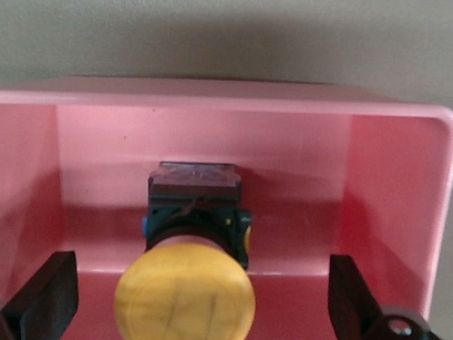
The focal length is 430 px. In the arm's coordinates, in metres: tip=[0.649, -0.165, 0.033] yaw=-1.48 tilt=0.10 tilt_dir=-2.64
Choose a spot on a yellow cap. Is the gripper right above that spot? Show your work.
Yellow cap: at (185, 306)
Spot straight below the gripper: (207, 265)
Error right in the image ≈ -0.005 m
Error up in the image ≈ 0.016 m (as if seen from straight overhead; perspective puts the point's pixel below the landing spot)
Image right, in the arm's axes = (cos(yaw), sin(yaw)) = (cos(-1.48), sin(-1.48)) = (0.091, -0.996)
Image up, in the arm's axes = (-sin(yaw), cos(yaw)) = (0.996, 0.091)
Move = error right · image right + error up · image up = -0.005 · (0.091, -0.996) + 0.016 · (0.996, 0.091) = (0.015, 0.006) m
New position = tip + move = (0.649, -0.165) + (0.015, 0.006) = (0.664, -0.159) m
Distance to move = √(0.015² + 0.006²) = 0.016 m
Lined up (within 0.02 m)? 0.016 < 0.02, so yes
